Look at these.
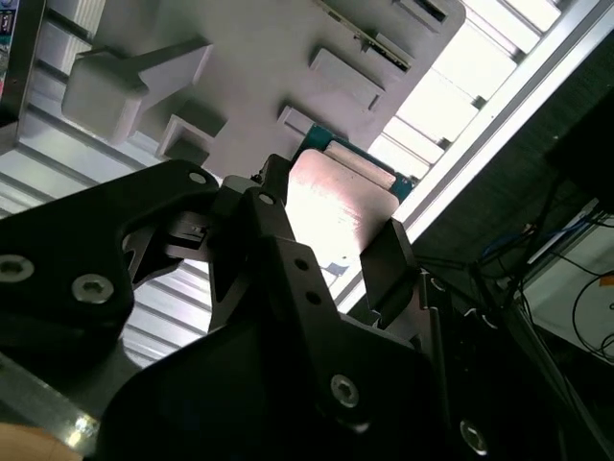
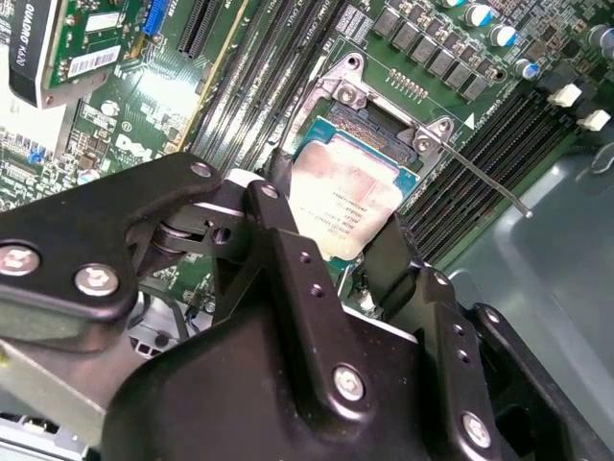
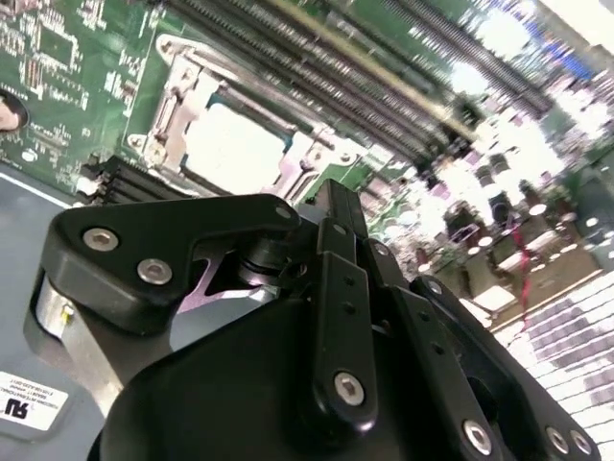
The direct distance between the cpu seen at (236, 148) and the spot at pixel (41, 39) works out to 10 cm.
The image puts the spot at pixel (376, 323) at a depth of 10 cm.
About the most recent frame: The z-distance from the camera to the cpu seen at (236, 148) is 19 cm.
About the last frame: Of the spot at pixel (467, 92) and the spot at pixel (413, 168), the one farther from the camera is the spot at pixel (413, 168).
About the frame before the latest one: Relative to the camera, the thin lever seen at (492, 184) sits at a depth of 21 cm.
